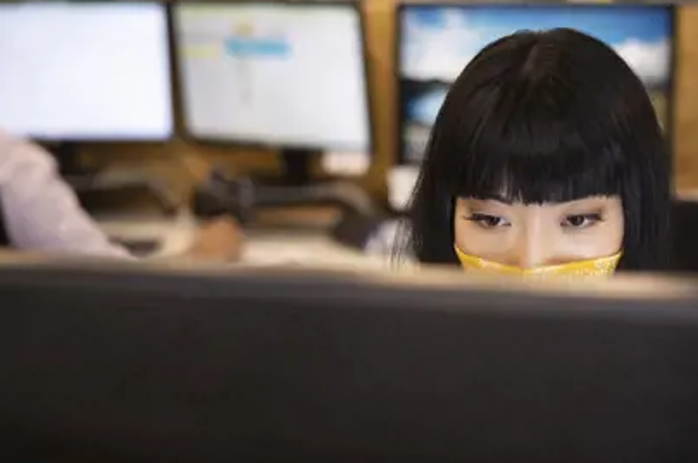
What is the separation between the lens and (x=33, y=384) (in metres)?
0.88

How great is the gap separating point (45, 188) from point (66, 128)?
2.61 feet

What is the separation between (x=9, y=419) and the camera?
0.89 m

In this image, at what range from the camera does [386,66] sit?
312cm

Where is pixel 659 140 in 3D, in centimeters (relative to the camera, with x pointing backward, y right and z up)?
(-156, 35, 10)

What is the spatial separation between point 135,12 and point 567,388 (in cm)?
255

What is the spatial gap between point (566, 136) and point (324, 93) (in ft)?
5.59

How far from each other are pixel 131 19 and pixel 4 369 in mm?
2415

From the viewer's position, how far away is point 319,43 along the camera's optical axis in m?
3.09

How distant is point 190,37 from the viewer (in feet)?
10.5

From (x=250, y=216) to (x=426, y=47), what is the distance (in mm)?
542

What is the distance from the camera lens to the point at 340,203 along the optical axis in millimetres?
3134

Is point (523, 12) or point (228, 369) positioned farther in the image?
point (523, 12)

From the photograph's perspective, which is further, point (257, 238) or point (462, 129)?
point (257, 238)

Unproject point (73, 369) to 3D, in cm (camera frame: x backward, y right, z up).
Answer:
(-87, -17, -9)

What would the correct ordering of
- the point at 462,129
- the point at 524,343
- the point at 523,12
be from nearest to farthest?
the point at 524,343
the point at 462,129
the point at 523,12

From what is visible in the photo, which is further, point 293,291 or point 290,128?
point 290,128

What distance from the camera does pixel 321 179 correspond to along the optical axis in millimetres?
3236

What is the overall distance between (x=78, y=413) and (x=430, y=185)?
29.4 inches

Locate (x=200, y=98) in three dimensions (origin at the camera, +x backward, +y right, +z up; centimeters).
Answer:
(-323, -34, 31)

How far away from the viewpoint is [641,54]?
9.66ft

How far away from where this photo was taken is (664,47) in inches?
116

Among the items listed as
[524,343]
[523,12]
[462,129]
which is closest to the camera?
[524,343]
